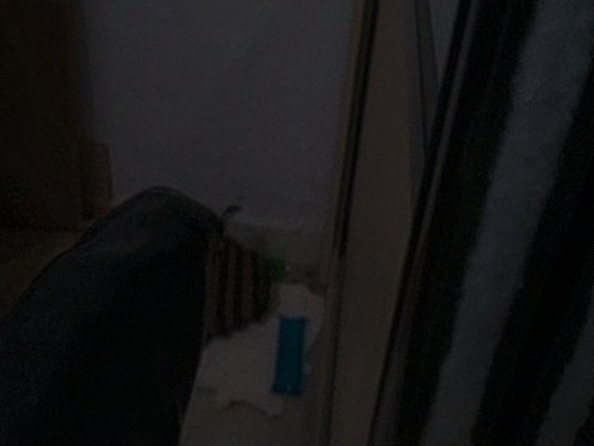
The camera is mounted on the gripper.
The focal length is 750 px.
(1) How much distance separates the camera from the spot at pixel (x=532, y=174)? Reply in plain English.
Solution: Maybe 0.139 m.
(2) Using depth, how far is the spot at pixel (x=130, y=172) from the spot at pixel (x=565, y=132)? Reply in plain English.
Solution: The distance is about 1.130 m.
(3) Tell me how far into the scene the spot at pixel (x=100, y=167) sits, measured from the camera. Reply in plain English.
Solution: Around 1.214 m.
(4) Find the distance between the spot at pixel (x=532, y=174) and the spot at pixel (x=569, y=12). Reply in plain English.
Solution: Just about 0.033 m.
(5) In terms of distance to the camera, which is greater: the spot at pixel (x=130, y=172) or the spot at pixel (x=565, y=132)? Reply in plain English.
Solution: Probably the spot at pixel (x=130, y=172).
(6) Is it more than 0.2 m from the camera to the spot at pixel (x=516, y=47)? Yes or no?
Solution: No.
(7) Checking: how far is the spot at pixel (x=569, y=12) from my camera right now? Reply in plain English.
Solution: About 0.119 m.
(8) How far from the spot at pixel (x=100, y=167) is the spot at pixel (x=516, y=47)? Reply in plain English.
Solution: Roughly 1.140 m.
